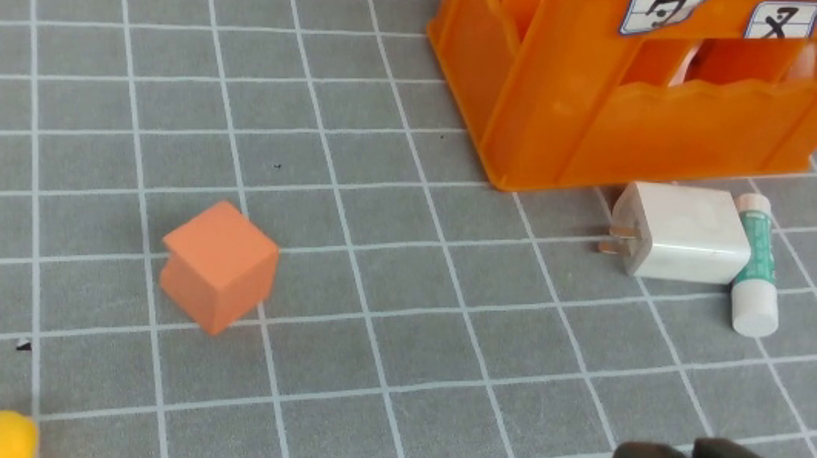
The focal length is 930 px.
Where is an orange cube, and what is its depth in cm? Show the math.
Pixel: (220, 269)
Endpoints: (178, 304), (256, 227)
Span in pixels = sqrt((256 - 178)**2 + (304 - 227)**2) = 110 px
Physical span ~ 4.9 cm
Distance from the camera = focal length * physical span / span in pixels = 930 * 4.9 / 110 = 41.4 cm
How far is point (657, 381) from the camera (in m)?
0.440
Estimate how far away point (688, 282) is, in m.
0.480
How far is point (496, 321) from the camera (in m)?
0.442
